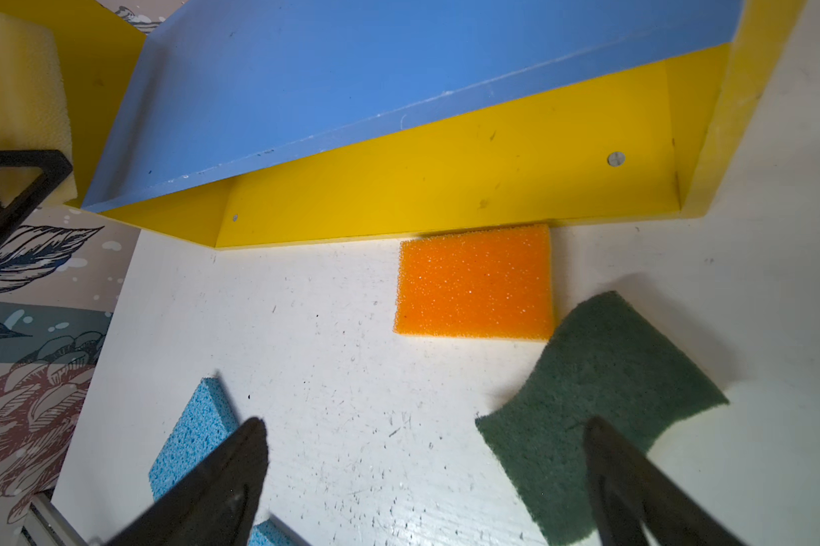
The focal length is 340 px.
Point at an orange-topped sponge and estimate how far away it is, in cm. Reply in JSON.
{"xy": [475, 283], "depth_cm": 23.3}
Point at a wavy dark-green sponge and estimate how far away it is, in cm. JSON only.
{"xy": [601, 388], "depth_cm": 17.7}
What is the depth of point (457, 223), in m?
0.26
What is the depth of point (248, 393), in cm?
34.9
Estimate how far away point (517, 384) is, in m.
0.22
